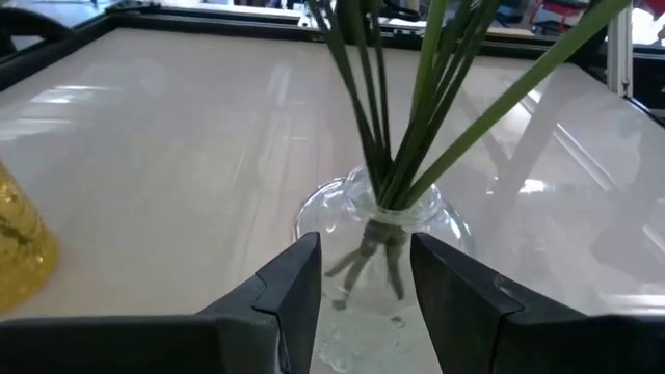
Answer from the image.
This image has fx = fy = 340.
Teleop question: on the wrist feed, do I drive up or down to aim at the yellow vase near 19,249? down
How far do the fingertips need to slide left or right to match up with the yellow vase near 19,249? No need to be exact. left 0.18 m
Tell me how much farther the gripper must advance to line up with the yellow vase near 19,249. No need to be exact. 0.06 m
